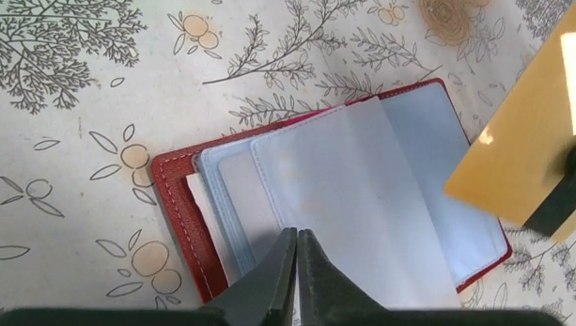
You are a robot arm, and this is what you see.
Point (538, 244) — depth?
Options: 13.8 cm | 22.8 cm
22.8 cm
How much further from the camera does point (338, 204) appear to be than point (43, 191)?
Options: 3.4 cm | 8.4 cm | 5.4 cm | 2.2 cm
3.4 cm
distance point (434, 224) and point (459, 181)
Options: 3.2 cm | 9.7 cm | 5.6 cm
5.6 cm
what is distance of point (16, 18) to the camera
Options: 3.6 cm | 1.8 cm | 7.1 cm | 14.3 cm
14.3 cm
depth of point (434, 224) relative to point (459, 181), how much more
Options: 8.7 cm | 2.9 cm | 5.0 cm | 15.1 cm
5.0 cm
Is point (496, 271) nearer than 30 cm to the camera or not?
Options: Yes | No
Yes
